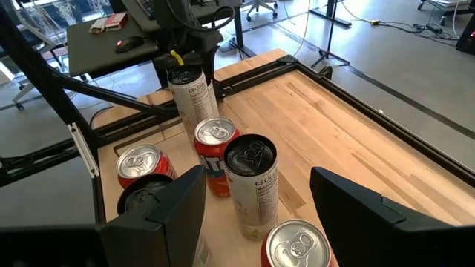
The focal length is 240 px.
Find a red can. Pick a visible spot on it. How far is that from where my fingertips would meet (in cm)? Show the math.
Where the fingertips would meet: at (265, 174), depth ≈ 10.9 cm
Red can: at (217, 130), depth ≈ 32.3 cm
Forward = object depth - fingertip depth = 32.3 - 10.9 = 21.4 cm
Right of the fingertips ≈ -4.4 cm
Down from the fingertips ≈ -2.2 cm
Total distance = √(forward² + right² + down²) = √(21.4² + (-4.4)² + (-2.2)²) = 22.0 cm
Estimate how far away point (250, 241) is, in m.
0.334
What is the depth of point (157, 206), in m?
0.067
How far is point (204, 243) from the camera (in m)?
0.312
